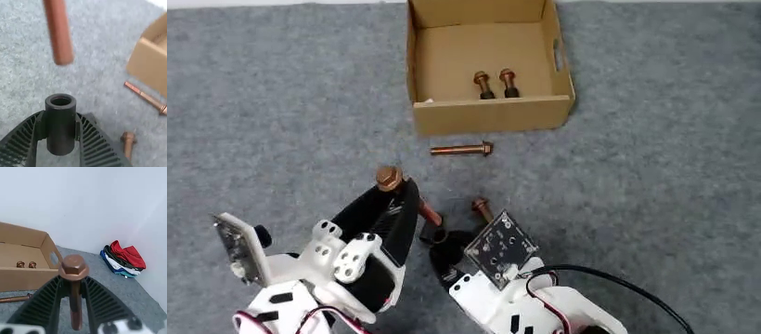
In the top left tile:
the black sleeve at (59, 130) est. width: 1.8 cm
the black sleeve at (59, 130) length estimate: 4.2 cm
